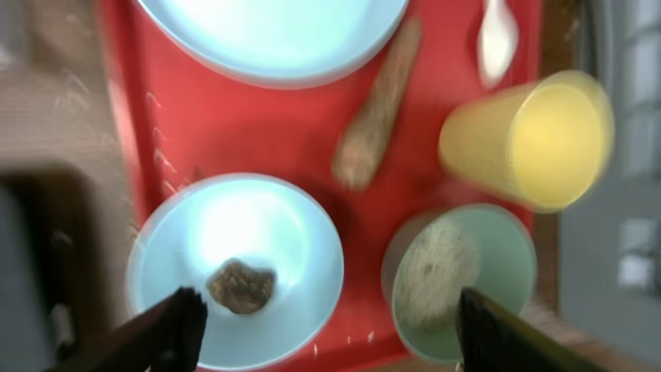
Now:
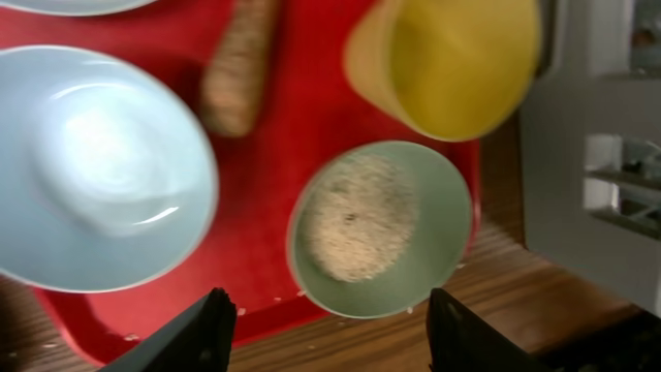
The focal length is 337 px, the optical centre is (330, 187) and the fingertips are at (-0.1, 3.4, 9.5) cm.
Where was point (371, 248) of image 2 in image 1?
[441, 297]
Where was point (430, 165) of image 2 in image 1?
[498, 231]
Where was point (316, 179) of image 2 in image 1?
[408, 231]
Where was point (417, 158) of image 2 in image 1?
[488, 224]
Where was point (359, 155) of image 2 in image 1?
[445, 216]
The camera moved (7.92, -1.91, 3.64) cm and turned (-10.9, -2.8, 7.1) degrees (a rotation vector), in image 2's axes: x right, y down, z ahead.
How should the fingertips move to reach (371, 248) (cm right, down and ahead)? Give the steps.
Match in image 1: (441, 297)
Lens distortion: small
Without the rotation = (441, 297) rotated by (10.9, 2.8, -7.1) degrees = (464, 216)
Parallax in x = 464 − 371 = 93 px
Pixels from centre = 464 − 330 = 134 px
Depth = (focal length × move right − pixels from centre × move ahead) / parallax = (337 × 7.92 − 134 × 3.64) / 93 = (2669.04 − 487.76) / 93 = 2181.28 / 93 = 23.5 cm
Right of the camera = (x − centre x) × depth / focal length = (371 − 330) × 23.5 / 337 = 2.9 cm
Down from the camera = (y − centre y) × depth / focal length = (248 − 187) × 23.5 / 337 = 4.3 cm
Offset = (right, down, depth) − fingertips = (2.9, 4.3, 23.5) − (-0.1, 3.4, 9.5) = (3.0, 0.9, 14.0) cm
Between the fingers? no
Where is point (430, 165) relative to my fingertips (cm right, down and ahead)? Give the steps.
Match in image 1: (498, 231)
Lens distortion: small
Without the rotation = (498, 231) rotated by (10.9, 2.8, -7.1) degrees = (519, 144)
Parallax in x = 519 − 430 = 89 px
Pixels from centre = 519 − 330 = 189 px
Depth = (focal length × move right − pixels from centre × move ahead) / parallax = (337 × 7.92 − 189 × 3.64) / 89 = (2669.04 − 687.96) / 89 = 1981.08 / 89 = 22.3 cm
Right of the camera = (x − centre x) × depth / focal length = (430 − 330) × 22.3 / 337 = 6.6 cm
Down from the camera = (y − centre y) × depth / focal length = (165 − 187) × 22.3 / 337 = -1.5 cm
Offset = (right, down, depth) − fingertips = (6.6, -1.5, 22.3) − (-0.1, 3.4, 9.5) = (6.7, -4.9, 12.8) cm
Between the fingers? no
